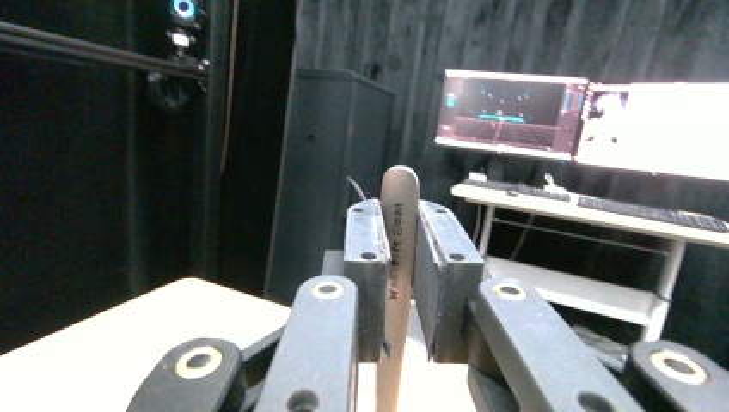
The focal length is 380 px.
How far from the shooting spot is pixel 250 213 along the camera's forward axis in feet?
5.082

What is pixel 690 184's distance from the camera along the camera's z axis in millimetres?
1572

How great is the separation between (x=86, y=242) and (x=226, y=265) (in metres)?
0.532

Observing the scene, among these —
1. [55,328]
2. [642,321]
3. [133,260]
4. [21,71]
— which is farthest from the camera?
[642,321]

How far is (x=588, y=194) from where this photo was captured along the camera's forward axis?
172.5 cm

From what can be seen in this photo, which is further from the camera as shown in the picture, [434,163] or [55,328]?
[434,163]

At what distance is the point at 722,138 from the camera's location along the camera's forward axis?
1343mm

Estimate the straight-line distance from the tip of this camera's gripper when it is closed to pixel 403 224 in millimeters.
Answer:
8

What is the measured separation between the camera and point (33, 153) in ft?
3.422

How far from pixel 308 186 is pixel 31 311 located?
3.302 feet

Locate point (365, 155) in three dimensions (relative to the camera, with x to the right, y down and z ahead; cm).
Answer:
(0.8, -24.5, 181.7)

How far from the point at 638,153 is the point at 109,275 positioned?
6.739ft

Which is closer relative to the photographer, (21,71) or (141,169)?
(21,71)

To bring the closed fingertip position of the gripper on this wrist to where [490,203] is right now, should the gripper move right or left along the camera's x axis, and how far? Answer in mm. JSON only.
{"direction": "right", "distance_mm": 456}

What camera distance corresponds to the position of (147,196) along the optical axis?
4.487 ft

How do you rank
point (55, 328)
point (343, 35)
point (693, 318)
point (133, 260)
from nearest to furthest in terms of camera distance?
point (55, 328)
point (133, 260)
point (693, 318)
point (343, 35)

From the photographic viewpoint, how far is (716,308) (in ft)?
5.295

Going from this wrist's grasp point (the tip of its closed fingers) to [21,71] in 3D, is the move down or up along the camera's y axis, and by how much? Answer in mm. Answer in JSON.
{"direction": "up", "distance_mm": 363}

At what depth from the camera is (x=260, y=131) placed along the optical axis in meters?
1.458

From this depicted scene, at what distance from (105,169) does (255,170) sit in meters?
0.500

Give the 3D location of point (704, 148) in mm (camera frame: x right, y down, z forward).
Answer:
(1260, -213, 1374)

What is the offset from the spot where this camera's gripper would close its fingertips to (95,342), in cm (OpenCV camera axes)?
(-36.6, 17.6, 38.1)

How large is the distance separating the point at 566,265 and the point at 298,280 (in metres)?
1.287

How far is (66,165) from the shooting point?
44.15 inches

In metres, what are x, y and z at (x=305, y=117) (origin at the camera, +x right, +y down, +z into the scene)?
(-0.251, -0.379, 1.604)

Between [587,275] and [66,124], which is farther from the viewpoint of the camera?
[587,275]

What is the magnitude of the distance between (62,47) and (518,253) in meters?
1.944
